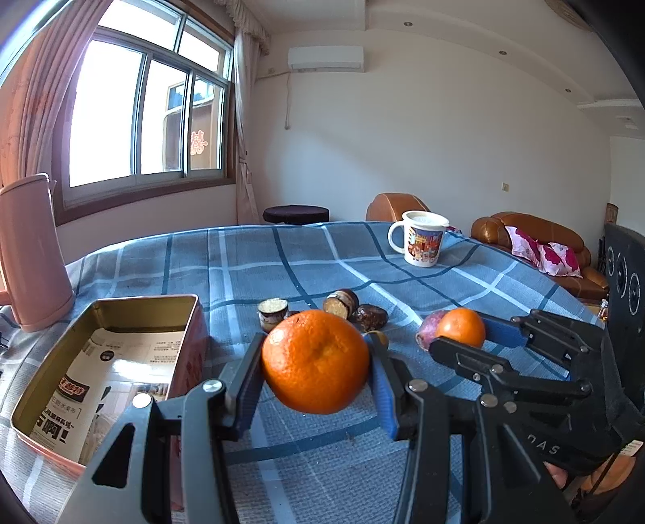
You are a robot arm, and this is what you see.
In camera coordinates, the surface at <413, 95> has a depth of 1.903m.
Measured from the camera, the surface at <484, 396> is 0.064m away.
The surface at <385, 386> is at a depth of 0.078m.
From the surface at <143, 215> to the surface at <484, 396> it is 1.580m.
